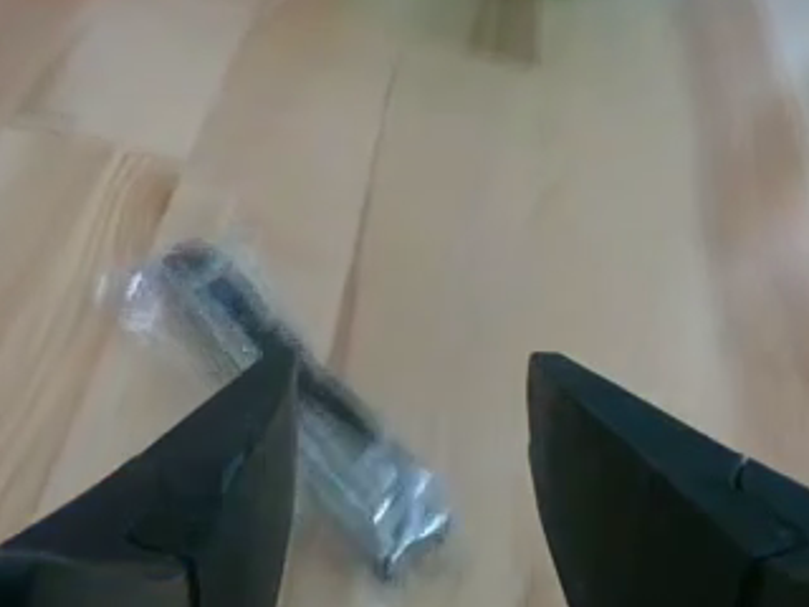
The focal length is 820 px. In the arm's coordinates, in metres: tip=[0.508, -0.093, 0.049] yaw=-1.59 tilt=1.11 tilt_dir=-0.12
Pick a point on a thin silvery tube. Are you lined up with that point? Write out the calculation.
Thin silvery tube: pixel (347, 453)
Going straight down, the gripper lands at: (345, 549)
Gap right in the image ≈ 0.000 m
Gap up in the image ≈ 0.018 m
Image right, in the arm's axes = (cos(yaw), sin(yaw)) = (cos(-1.59), sin(-1.59)) = (-0.019, -1.000)
Image up, in the arm's axes = (-sin(yaw), cos(yaw)) = (1.000, -0.019)
Move = gap right * image right + gap up * image up = 0.000 * (-0.019, -1.000) + 0.018 * (1.000, -0.019) = (0.018, 0.000) m
Goal = tip + move = (0.508, -0.093) + (0.018, 0.000) = (0.526, -0.093) m
Distance to move = sqrt(0.018^2 + 0.000^2) = 0.018 m
Lined up (within 0.02 m)? 0.018 < 0.02, so yes
